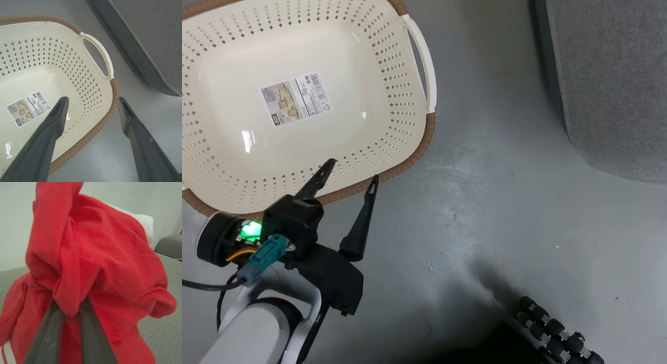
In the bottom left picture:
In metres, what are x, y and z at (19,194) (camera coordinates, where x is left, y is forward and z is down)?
(0.199, 0.335, -0.219)

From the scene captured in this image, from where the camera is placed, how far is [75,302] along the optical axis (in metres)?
0.075

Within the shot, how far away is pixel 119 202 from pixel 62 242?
25.37 inches

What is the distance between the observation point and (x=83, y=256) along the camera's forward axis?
0.259 ft

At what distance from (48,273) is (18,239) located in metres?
0.386

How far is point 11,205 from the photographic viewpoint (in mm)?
332

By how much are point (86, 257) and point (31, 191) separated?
39.2 centimetres

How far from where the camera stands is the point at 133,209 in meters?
0.709

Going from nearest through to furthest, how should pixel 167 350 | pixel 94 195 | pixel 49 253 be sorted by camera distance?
pixel 49 253 < pixel 167 350 < pixel 94 195

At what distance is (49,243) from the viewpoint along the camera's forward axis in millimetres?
71

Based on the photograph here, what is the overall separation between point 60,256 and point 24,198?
384mm

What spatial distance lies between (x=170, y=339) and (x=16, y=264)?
483 mm

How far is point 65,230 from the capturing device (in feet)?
0.262

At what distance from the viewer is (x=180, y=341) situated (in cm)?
25.8

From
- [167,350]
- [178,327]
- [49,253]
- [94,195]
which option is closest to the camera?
[49,253]

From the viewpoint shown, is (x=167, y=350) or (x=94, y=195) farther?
(x=94, y=195)

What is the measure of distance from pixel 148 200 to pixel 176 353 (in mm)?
815

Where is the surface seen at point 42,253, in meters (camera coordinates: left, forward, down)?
(0.028, 0.070, -0.012)

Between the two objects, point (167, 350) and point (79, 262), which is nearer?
point (79, 262)

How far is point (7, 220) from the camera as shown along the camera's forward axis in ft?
1.115

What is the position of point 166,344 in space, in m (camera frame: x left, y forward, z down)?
(-0.147, 0.242, 0.138)

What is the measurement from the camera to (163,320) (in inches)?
11.66
